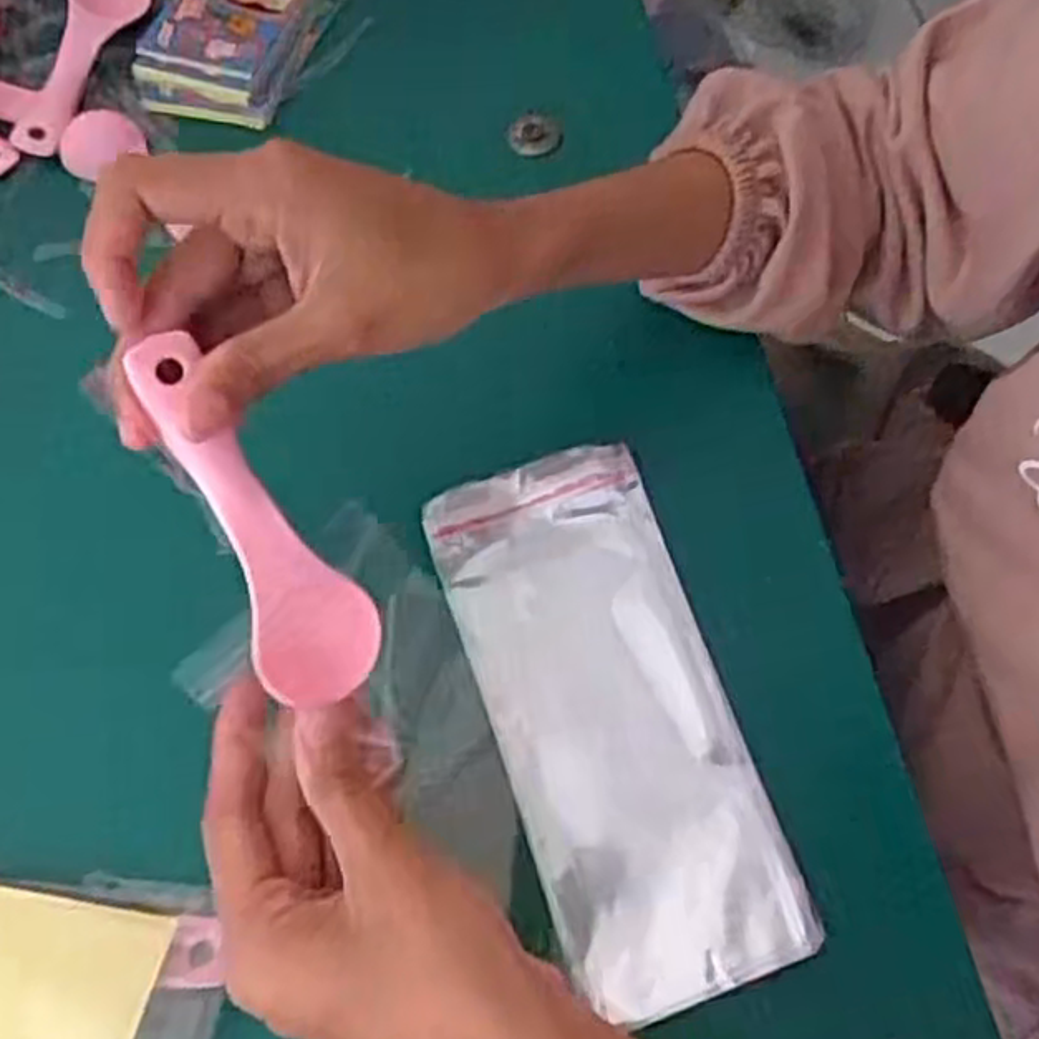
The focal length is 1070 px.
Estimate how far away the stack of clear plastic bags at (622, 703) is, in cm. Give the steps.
Opposite edges: (505, 475), (717, 998)
Actual size across the view ~ 19.2 cm
Size in pixels = sqrt((717 - 505)**2 + (998 - 475)**2) = 564 px
Depth = focal length * actual size / size in pixels = 1070 * 19.2 / 564 = 36.4 cm
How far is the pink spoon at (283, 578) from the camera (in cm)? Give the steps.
Opposite edges: (178, 330), (339, 702)
Actual size across the view ~ 11.3 cm
Size in pixels = sqrt((339 - 178)**2 + (702 - 330)**2) = 405 px
Depth = focal length * actual size / size in pixels = 1070 * 11.3 / 405 = 29.9 cm
